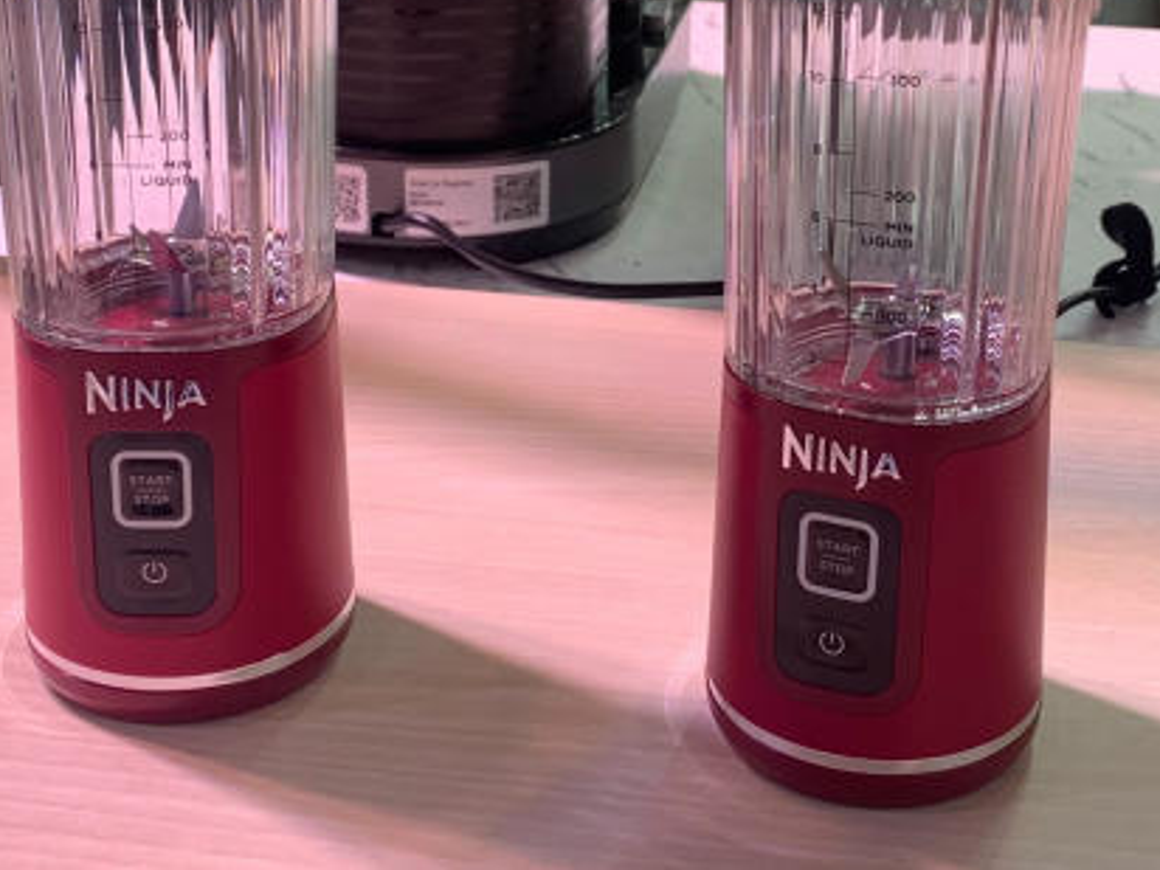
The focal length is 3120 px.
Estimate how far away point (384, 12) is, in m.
1.032
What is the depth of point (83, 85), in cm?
76.0
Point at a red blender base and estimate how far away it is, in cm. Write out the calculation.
Pixel: (877, 595)
Endpoints: (877, 420), (877, 803)
Size in the image = 803 - 420 = 383 px
Actual size ≈ 8.6 cm
Depth = focal length · actual size / size in the image = 3120 · 8.6 / 383 = 70.1 cm
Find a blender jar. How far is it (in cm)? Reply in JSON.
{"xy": [908, 128], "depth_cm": 74.7}
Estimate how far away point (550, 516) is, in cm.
82.7
